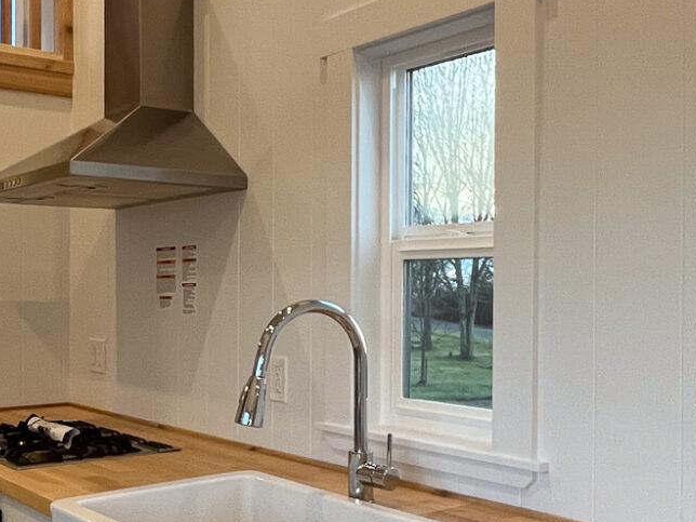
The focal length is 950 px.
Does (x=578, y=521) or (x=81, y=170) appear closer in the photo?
(x=578, y=521)

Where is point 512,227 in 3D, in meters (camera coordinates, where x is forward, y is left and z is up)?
(1.79, -0.30, 0.06)

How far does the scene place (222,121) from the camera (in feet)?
8.55

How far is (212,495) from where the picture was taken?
1.96 m

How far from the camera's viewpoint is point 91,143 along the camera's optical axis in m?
2.36

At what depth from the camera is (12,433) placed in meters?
2.41

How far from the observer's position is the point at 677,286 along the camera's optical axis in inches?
61.8

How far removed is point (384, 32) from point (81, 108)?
5.09ft

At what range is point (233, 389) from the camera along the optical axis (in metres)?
2.49

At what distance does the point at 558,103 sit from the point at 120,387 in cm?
177

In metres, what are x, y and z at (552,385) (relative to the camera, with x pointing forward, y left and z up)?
(1.73, -0.36, -0.23)

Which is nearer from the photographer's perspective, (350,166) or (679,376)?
(679,376)

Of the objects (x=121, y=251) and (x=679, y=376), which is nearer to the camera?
(x=679, y=376)

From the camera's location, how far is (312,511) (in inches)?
72.5

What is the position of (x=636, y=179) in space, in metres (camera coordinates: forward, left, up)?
(1.63, -0.46, 0.13)

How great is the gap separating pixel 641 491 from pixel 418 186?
851 mm

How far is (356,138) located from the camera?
85.2 inches

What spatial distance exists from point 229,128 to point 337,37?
1.60ft

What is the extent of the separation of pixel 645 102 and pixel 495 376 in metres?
0.54

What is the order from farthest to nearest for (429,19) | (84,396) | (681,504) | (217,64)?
(84,396), (217,64), (429,19), (681,504)

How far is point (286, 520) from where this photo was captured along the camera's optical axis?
1908mm

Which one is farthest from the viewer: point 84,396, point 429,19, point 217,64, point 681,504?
point 84,396

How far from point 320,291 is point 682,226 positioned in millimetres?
893
